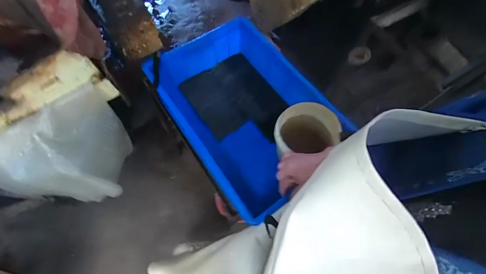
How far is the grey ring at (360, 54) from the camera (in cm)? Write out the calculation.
Endpoints: (348, 55), (371, 55)
True size ≈ 10.4 cm
Size in pixels = 371 - 348 = 23 px
Focal length ≈ 250 px
Distance from the camera = focal length × true size / size in pixels = 250 × 10.4 / 23 = 113.0 cm
